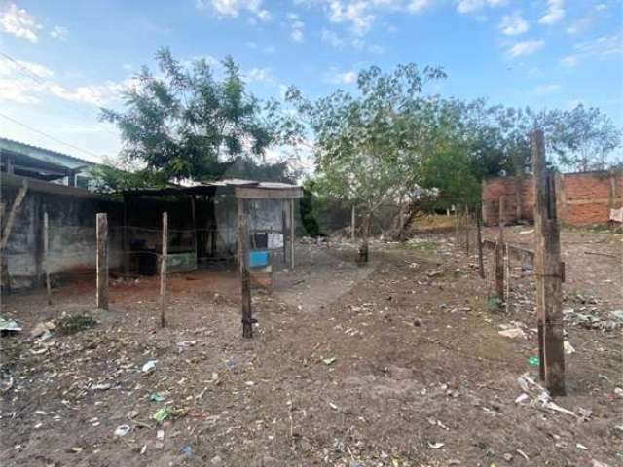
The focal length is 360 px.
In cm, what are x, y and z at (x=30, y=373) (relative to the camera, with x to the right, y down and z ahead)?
(-270, 134, 344)

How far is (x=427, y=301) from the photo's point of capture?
5707 mm

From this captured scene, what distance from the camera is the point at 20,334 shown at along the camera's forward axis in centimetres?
428

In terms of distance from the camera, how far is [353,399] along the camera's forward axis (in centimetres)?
283

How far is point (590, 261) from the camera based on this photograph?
25.5ft

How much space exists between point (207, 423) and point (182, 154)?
9.11 meters

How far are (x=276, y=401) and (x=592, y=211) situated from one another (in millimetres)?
15539

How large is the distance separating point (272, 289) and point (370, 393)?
13.8 ft

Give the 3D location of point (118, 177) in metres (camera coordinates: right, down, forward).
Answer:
(-5.39, -1.56, 9.99)

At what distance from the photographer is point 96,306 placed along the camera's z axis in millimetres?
5320

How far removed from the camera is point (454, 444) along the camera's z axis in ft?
7.60

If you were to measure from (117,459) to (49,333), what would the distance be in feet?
9.19

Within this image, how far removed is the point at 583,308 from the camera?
16.4 feet

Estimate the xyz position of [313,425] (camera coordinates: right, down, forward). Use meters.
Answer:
(0.02, 1.36, 2.53)

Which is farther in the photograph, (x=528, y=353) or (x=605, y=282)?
(x=605, y=282)

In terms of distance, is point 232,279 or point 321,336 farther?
point 232,279

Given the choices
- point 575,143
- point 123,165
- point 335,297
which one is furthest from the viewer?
point 575,143

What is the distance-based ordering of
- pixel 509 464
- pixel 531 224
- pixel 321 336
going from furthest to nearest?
1. pixel 531 224
2. pixel 321 336
3. pixel 509 464

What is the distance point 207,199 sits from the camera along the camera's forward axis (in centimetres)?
1027

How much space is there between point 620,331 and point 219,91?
10654 mm

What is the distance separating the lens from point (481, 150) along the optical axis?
61.4 ft

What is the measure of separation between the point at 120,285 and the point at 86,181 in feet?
29.5

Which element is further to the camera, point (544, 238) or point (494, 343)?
point (494, 343)
